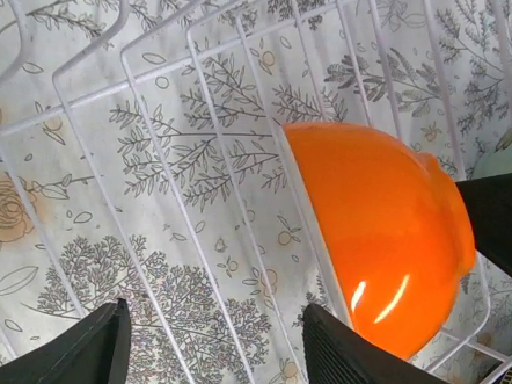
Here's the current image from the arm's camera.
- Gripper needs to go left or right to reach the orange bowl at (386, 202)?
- Right
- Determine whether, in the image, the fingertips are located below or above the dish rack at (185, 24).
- Below
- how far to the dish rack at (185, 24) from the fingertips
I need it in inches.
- ~6.1 inches
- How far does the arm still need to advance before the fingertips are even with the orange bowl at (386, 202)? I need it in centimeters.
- ~5.2 centimeters
